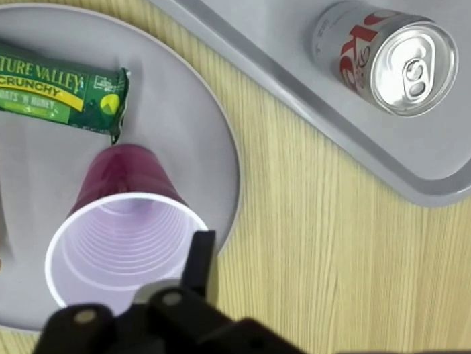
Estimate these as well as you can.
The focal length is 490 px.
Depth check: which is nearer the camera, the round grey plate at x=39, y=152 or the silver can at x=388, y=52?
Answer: The silver can, by the look of it.
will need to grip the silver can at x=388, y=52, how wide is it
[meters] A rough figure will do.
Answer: Around 0.06 meters, I'd say.
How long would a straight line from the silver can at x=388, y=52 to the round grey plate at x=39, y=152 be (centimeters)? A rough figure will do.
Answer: Around 25 centimeters.
